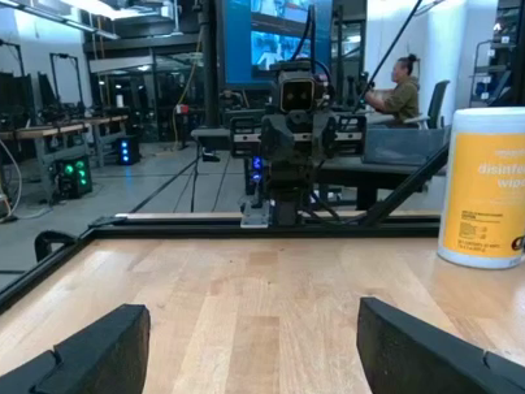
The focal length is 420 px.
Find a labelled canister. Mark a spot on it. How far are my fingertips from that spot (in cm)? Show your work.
Where the fingertips would meet: at (251, 312), depth ≈ 11.0 cm
Labelled canister: at (497, 148), depth ≈ 53.1 cm
Ahead = object depth − fingertip depth = 53.1 − 11.0 = 42.1 cm
Right of the fingertips ≈ 35.2 cm
Down from the fingertips ≈ -13.3 cm
Distance = √(ahead² + right² + down²) = √(42.1² + 35.2² + (-13.3)²) = 56.5 cm
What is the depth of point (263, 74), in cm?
130.8
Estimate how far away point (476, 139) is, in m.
0.54
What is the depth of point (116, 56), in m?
5.78
